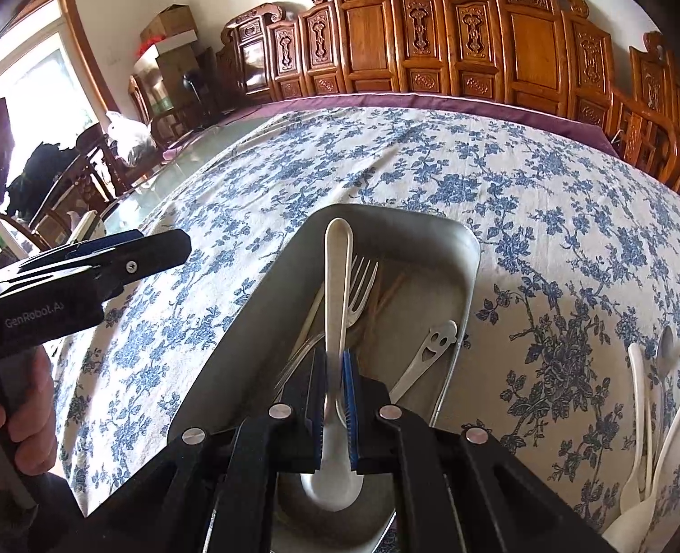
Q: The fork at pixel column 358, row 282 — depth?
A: 0.214 metres, roughly.
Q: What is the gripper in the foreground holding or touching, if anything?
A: The gripper is holding a white spoon between its jaws.
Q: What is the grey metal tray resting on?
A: The tray is resting on a white cloth with a blue floral pattern.
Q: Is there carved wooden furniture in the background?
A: Yes, there is.
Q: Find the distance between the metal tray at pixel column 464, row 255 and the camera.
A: About 0.171 metres from the camera.
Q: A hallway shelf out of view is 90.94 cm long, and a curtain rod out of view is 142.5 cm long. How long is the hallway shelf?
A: 90.94 cm
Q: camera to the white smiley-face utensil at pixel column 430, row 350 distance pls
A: Roughly 0.169 metres.
